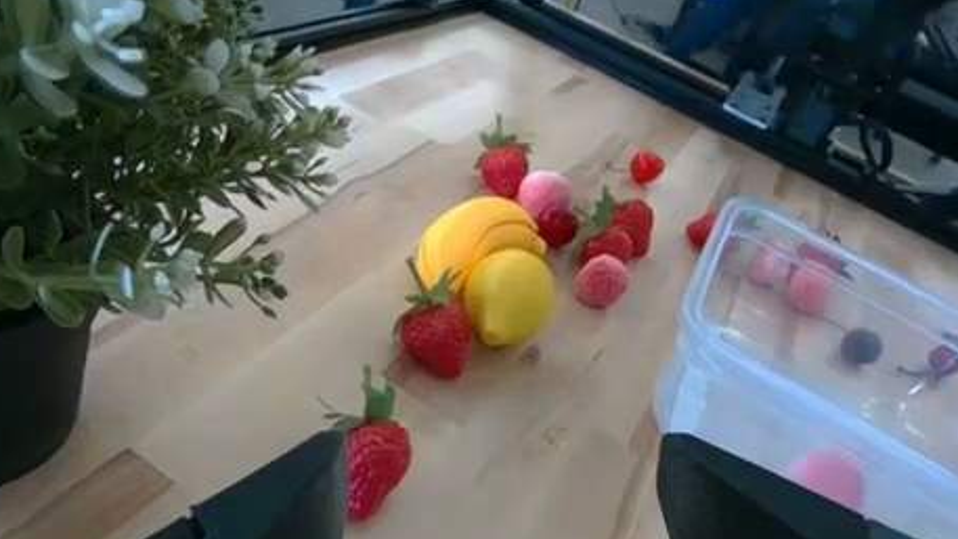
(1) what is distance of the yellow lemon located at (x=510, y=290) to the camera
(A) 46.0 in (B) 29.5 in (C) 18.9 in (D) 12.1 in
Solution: (D)
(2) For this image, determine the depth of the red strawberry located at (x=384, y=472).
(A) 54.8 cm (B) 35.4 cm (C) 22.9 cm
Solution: (C)
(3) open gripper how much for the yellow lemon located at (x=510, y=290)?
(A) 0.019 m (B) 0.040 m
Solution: (B)
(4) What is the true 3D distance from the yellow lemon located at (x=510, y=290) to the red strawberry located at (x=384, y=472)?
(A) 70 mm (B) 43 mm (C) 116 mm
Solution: (C)
